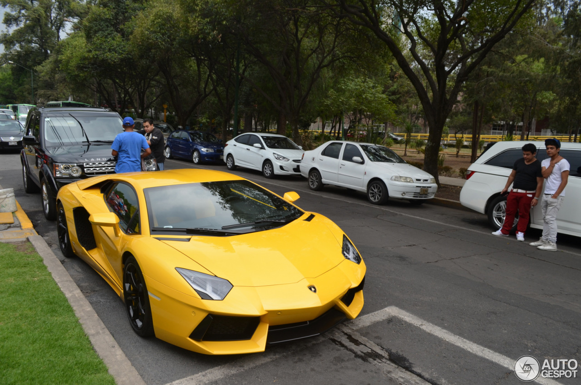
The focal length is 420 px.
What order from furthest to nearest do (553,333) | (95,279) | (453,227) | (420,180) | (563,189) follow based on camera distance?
(420,180) > (453,227) > (563,189) > (95,279) > (553,333)

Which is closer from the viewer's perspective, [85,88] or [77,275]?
[77,275]

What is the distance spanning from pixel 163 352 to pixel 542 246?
6.39 m

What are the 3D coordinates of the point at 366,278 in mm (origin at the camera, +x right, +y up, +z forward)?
(922, -1037, 5066)

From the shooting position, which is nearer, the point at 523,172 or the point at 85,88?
the point at 523,172

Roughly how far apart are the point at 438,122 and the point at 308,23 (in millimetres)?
6816

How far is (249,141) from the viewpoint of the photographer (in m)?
16.2

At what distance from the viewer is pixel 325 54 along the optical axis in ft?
66.4

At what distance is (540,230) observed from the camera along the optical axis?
27.5ft

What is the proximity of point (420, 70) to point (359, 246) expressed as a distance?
26786 millimetres

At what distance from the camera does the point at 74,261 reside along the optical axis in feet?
18.2

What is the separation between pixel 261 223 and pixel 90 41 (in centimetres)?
3108

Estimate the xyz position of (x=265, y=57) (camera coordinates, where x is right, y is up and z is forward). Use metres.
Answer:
(-1.24, 6.76, 20.92)

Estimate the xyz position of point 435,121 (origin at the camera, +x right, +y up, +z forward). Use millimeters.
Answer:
(4635, 2270, 13359)

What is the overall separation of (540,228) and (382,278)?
398 centimetres

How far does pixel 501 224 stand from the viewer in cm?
817

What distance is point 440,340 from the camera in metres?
3.64

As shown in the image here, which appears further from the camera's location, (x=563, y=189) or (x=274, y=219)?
(x=563, y=189)

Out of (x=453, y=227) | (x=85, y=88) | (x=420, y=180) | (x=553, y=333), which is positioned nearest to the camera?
(x=553, y=333)

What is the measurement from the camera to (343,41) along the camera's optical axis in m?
18.4

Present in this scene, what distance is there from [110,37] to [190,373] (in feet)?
99.9

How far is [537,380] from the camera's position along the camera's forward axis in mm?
3125

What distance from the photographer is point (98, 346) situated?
10.8 feet
